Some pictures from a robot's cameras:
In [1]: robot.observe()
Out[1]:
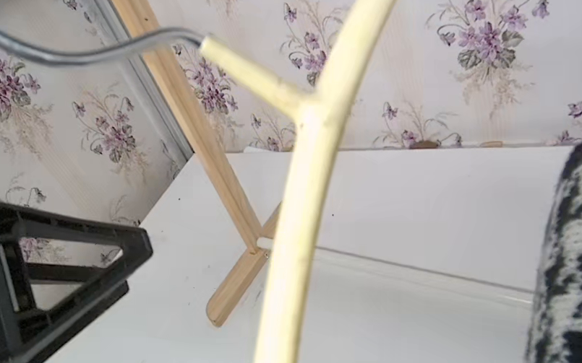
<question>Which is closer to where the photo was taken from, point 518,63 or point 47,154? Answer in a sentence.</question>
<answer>Of the two, point 518,63 and point 47,154, the one nearest the camera is point 518,63.</answer>
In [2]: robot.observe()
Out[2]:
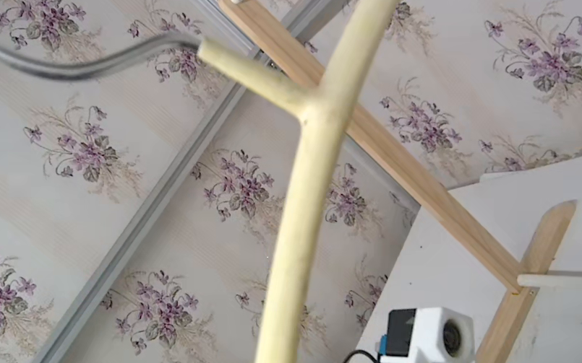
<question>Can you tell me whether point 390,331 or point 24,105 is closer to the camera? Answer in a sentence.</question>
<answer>Of point 390,331 and point 24,105, the one in front from the camera's view is point 390,331.</answer>
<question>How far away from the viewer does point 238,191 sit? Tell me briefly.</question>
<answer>The distance between the lens and point 238,191 is 80 cm.</answer>
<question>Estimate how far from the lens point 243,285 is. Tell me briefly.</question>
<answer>In camera coordinates, point 243,285 has a depth of 77 cm.</answer>
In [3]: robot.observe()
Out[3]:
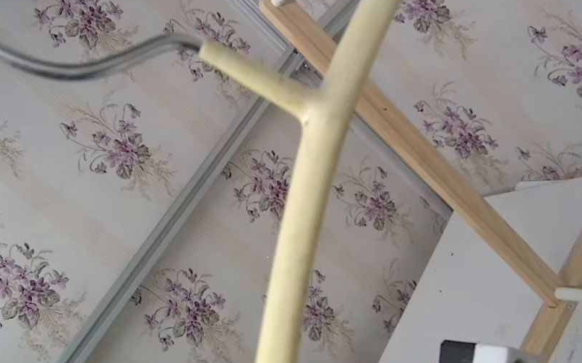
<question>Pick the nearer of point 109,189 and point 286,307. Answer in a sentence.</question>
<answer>Of point 286,307 and point 109,189, the one nearer the lens is point 286,307.</answer>
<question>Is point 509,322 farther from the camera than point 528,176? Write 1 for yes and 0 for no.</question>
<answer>0</answer>
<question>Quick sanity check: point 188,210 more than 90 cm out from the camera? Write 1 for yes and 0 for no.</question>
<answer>0</answer>
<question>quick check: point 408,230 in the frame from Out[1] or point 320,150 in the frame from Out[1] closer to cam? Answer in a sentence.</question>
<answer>Of point 320,150 in the frame from Out[1] and point 408,230 in the frame from Out[1], the one nearer the lens is point 320,150 in the frame from Out[1].</answer>
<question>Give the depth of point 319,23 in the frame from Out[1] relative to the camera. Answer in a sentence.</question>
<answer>Point 319,23 in the frame from Out[1] lies at roughly 67 cm from the camera.</answer>
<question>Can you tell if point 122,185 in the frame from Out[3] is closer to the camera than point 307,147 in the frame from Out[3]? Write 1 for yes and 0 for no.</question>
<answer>0</answer>
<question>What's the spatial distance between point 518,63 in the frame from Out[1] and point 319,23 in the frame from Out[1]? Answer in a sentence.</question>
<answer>The estimated distance from point 319,23 in the frame from Out[1] to point 518,63 in the frame from Out[1] is 24 cm.</answer>
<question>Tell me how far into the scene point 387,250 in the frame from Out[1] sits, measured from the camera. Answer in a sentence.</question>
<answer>The range from the camera to point 387,250 in the frame from Out[1] is 56 cm.</answer>
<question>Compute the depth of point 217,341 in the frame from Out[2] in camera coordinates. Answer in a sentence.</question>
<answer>The range from the camera to point 217,341 in the frame from Out[2] is 73 cm.</answer>
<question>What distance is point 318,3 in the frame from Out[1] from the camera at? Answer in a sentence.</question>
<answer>From the lens, point 318,3 in the frame from Out[1] is about 65 cm away.</answer>
